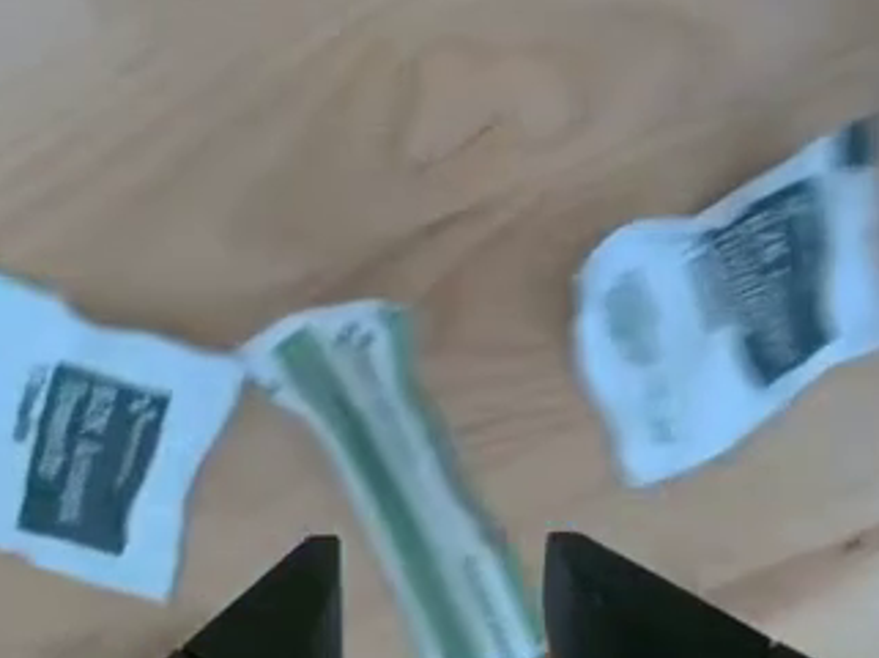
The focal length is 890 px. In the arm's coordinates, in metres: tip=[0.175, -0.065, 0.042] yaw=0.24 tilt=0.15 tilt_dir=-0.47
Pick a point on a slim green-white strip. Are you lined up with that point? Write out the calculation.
Slim green-white strip: pixel (390, 467)
Going straight down, the gripper lands at: (380, 395)
Offset right in the image: about 0.002 m
Offset up in the image: about -0.015 m
Image right, in the arm's axes = (cos(yaw), sin(yaw)) = (cos(0.24), sin(0.24)) = (0.971, 0.238)
Image up, in the arm's axes = (-sin(yaw), cos(yaw)) = (-0.238, 0.971)
Move = offset right * image right + offset up * image up = 0.002 * (0.971, 0.238) + (-0.015) * (-0.238, 0.971) = (0.006, -0.014) m
New position = tip + move = (0.175, -0.065) + (0.006, -0.014) = (0.181, -0.079) m
Distance to move = sqrt(0.006^2 + (-0.014)^2) = 0.015 m
Lined up (within 0.02 m)? 0.015 < 0.02, so yes
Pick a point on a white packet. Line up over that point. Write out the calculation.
White packet: pixel (45, 429)
Going straight down, the gripper lands at: (380, 395)
Offset right in the image: about -0.057 m
Offset up in the image: about -0.002 m
Image right, in the arm's axes = (cos(yaw), sin(yaw)) = (cos(0.24), sin(0.24)) = (0.971, 0.238)
Image up, in the arm's axes = (-sin(yaw), cos(yaw)) = (-0.238, 0.971)
Move = offset right * image right + offset up * image up = -0.057 * (0.971, 0.238) + (-0.002) * (-0.238, 0.971) = (-0.055, -0.016) m
New position = tip + move = (0.175, -0.065) + (-0.055, -0.016) = (0.120, -0.081) m
Distance to move = sqrt((-0.055)^2 + (-0.016)^2) = 0.057 m
Already lined up (within 0.02 m)? 0.057 >= 0.02, so no
